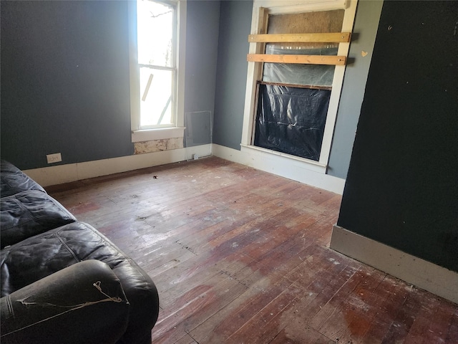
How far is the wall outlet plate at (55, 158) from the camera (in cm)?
314.1
